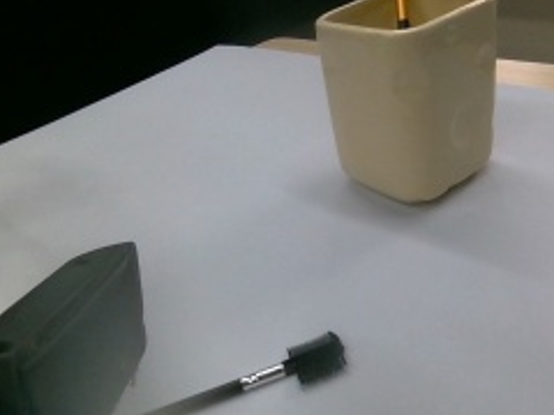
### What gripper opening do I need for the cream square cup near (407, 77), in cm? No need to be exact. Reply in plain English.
The real width of the cream square cup near (407, 77) is roughly 10 centimeters.

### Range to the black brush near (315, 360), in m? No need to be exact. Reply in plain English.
From where the picture was taken, the black brush near (315, 360) is about 0.23 meters away.

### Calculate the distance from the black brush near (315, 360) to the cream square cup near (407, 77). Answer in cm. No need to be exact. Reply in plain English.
The real-world distance between the black brush near (315, 360) and the cream square cup near (407, 77) is approximately 15 centimeters.

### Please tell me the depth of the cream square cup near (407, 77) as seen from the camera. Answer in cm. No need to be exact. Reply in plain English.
The camera sees the cream square cup near (407, 77) at a depth of 26 centimeters.

